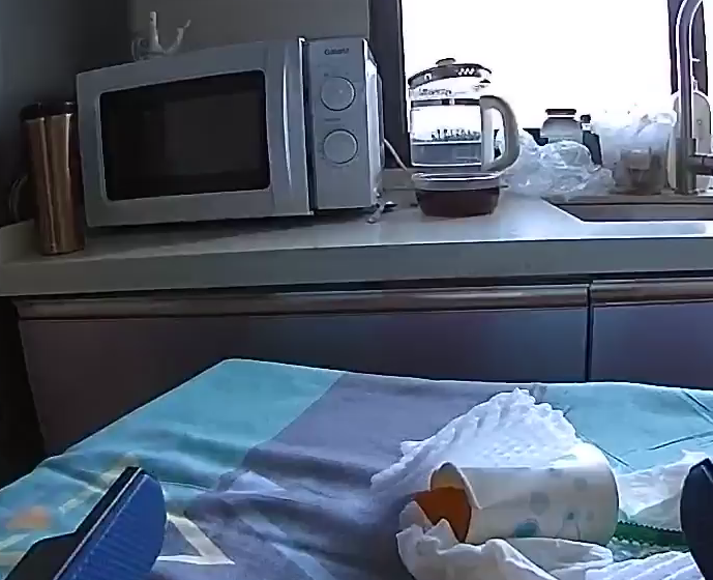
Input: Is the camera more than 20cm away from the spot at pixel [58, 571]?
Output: nope
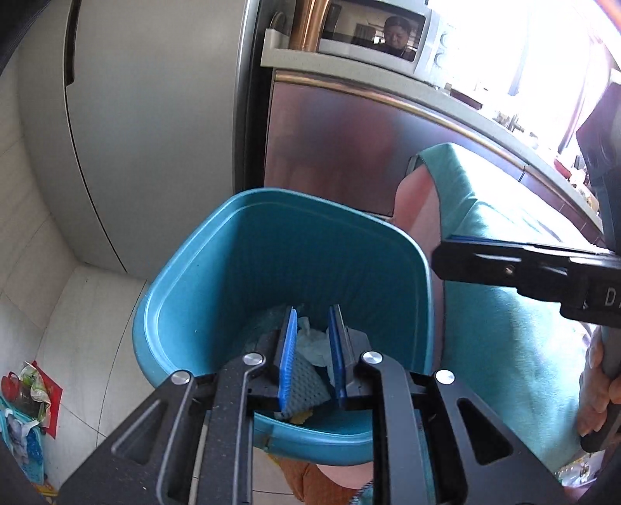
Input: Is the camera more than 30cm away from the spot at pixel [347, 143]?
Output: yep
